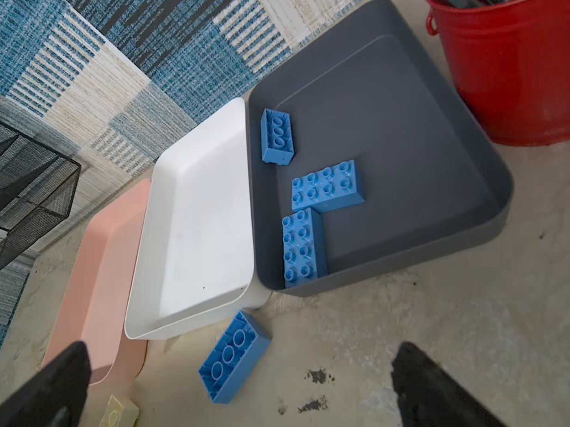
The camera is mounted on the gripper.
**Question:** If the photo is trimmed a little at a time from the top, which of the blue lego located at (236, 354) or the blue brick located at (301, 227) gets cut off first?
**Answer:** the blue brick

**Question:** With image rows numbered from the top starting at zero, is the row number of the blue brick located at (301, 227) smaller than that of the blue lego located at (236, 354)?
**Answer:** yes

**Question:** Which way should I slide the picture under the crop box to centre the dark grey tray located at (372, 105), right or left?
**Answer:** left

